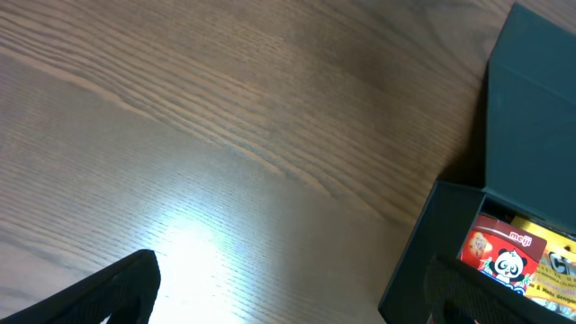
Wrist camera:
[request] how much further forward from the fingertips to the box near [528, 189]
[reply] 188 millimetres.
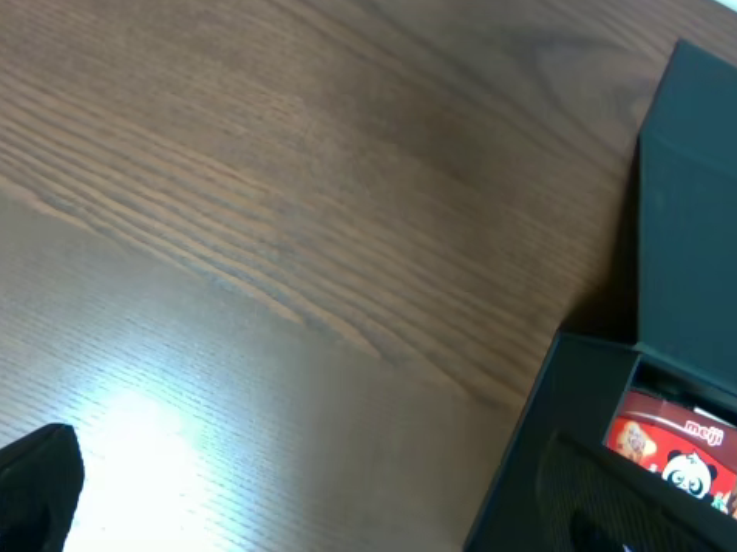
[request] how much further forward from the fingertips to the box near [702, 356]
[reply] 179 millimetres.
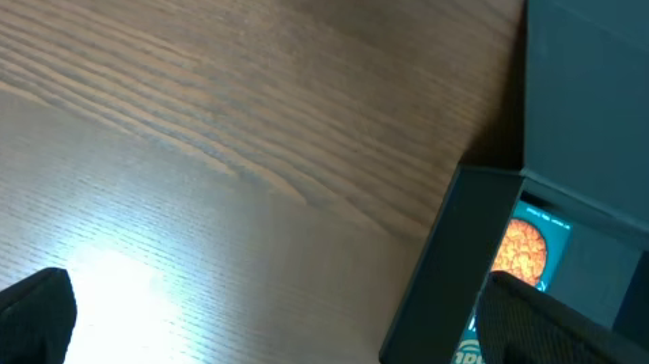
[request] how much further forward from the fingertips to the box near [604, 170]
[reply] 207 millimetres.
